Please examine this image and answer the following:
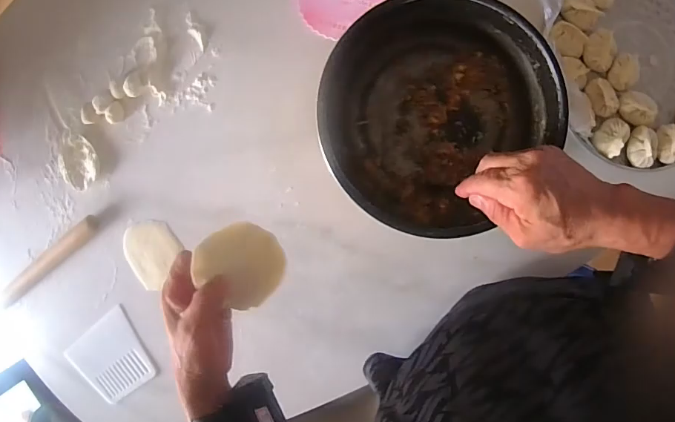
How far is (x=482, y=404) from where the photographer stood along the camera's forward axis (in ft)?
0.91

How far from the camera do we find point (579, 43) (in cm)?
47.3

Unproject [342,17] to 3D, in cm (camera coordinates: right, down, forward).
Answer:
(0.0, -23.6, 52.7)

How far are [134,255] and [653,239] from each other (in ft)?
2.07

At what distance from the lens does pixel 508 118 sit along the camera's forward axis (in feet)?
1.66

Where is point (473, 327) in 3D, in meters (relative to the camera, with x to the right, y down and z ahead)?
(0.111, 0.101, 0.367)

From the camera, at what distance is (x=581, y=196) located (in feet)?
1.02

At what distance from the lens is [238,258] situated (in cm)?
43.8

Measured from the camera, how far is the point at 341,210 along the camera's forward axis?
0.57 metres

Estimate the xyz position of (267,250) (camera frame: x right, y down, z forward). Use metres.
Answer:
(-0.071, 0.040, 0.456)

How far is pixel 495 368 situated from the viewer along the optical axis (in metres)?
0.30

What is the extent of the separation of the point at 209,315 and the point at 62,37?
1.680 feet

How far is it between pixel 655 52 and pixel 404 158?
1.211 ft

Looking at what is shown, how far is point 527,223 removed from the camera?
1.100 feet

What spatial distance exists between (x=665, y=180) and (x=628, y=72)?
5.96 inches

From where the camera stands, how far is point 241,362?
620 mm

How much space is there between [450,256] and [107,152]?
0.50m
